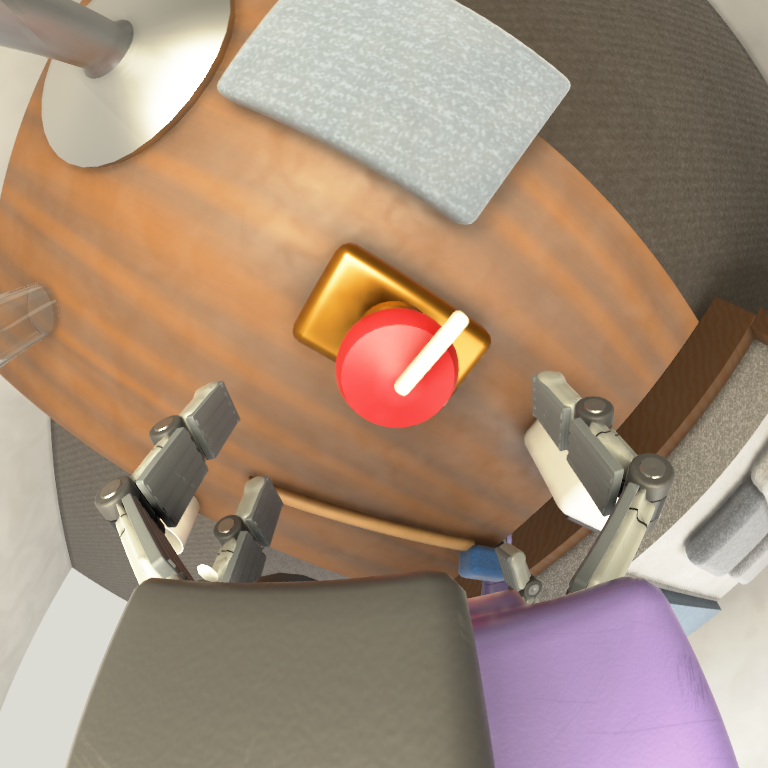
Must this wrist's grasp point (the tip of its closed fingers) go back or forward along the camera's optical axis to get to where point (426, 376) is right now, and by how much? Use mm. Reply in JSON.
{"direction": "forward", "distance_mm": 26}

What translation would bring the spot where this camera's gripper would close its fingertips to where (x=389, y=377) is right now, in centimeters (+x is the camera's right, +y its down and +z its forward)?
(0.1, -2.1, 2.1)

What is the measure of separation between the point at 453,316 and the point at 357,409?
0.073 metres

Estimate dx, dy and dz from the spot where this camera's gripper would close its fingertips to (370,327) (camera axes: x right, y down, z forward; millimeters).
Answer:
(-9, -46, 23)

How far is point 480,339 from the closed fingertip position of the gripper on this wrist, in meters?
0.122

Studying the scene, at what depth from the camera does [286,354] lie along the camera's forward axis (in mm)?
279

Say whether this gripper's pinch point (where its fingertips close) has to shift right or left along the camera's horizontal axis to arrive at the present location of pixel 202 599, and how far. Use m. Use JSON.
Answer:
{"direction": "left", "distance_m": 0.017}

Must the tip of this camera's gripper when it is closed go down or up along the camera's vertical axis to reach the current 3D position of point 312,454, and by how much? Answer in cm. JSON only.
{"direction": "down", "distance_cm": 4.8}

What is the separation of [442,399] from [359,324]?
6.0cm

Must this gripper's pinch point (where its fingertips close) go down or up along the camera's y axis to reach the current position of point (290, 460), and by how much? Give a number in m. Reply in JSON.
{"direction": "down", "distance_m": 0.056}

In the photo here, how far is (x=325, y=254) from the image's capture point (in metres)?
0.244

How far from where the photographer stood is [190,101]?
176 mm

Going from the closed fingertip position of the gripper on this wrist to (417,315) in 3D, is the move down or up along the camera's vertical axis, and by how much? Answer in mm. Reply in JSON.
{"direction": "up", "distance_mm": 52}

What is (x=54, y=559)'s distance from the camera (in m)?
1.570

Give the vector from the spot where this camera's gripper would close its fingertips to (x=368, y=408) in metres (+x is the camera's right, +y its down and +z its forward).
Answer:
(-0.010, -0.004, 0.037)

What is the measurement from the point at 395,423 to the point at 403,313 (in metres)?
0.061

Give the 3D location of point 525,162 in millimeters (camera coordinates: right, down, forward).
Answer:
(103, -162, 211)

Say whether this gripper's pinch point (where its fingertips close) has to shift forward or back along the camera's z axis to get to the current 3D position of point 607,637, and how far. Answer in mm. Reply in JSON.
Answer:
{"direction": "back", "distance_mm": 125}

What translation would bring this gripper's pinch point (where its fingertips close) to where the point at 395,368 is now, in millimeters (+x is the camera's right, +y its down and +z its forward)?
(3, -25, 21)

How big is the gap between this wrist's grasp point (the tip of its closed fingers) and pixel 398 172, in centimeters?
15.0
